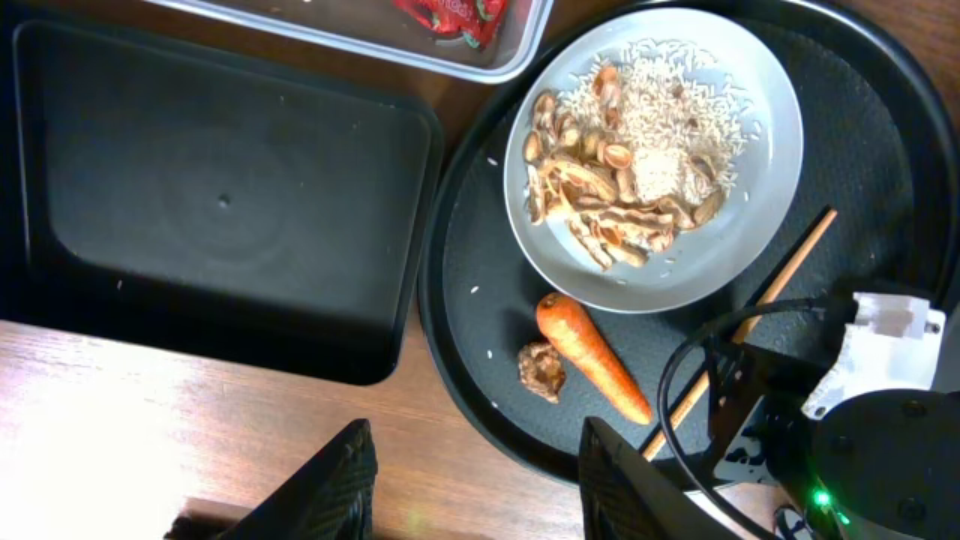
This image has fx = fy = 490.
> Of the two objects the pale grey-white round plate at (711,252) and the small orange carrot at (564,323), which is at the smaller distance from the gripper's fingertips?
The small orange carrot
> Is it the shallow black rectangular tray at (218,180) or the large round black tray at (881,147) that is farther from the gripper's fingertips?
The large round black tray
